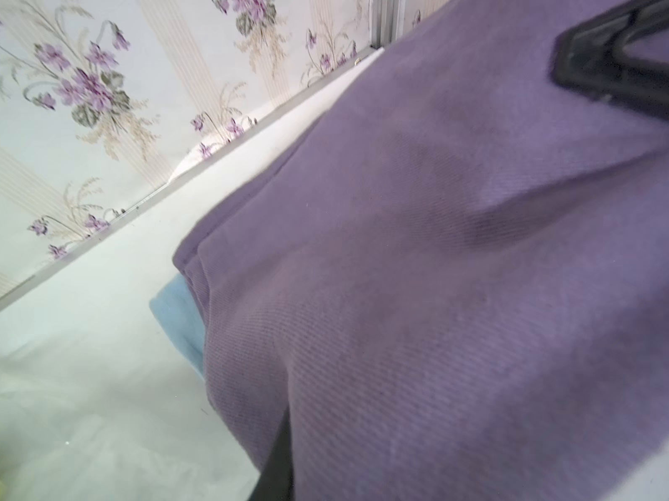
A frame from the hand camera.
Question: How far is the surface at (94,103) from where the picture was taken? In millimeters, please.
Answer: It's 294 millimeters away.

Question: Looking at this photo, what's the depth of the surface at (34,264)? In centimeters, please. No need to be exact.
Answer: 33 centimeters.

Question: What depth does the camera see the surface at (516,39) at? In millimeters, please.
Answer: That's 116 millimeters.

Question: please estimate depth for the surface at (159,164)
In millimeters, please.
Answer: That's 379 millimeters.

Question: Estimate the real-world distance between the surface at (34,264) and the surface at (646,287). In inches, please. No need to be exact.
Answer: roughly 20 inches

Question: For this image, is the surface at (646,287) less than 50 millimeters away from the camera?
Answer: nope

